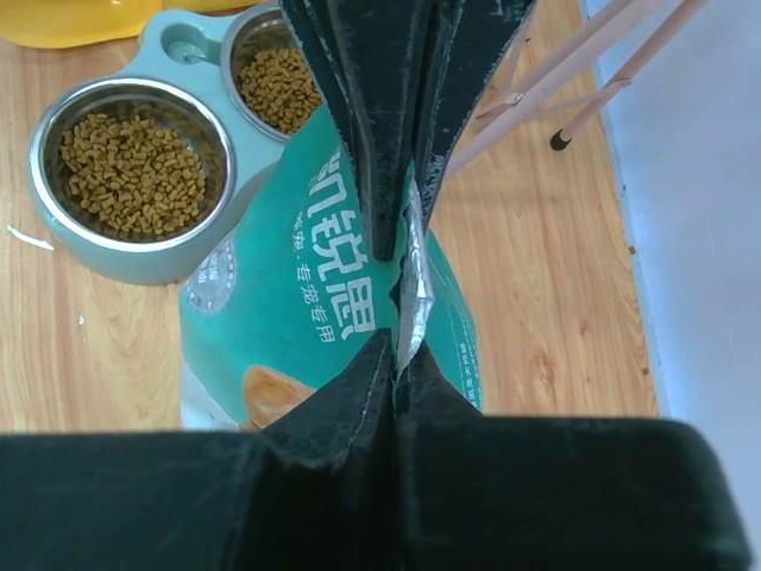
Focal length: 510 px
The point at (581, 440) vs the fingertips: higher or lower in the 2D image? lower
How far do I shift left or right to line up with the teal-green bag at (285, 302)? left 40 mm
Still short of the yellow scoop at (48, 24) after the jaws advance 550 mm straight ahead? no
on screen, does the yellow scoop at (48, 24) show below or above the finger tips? above
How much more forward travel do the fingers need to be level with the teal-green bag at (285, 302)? 26 mm
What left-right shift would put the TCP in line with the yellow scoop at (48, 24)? left 277 mm
